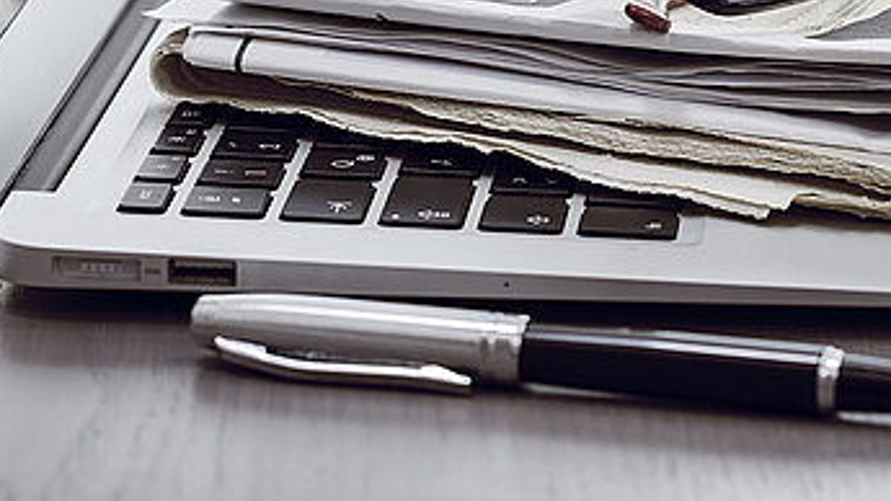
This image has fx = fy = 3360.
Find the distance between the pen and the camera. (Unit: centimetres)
Approx. 61.8 centimeters
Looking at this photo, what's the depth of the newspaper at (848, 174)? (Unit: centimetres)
Approx. 65.8 centimeters
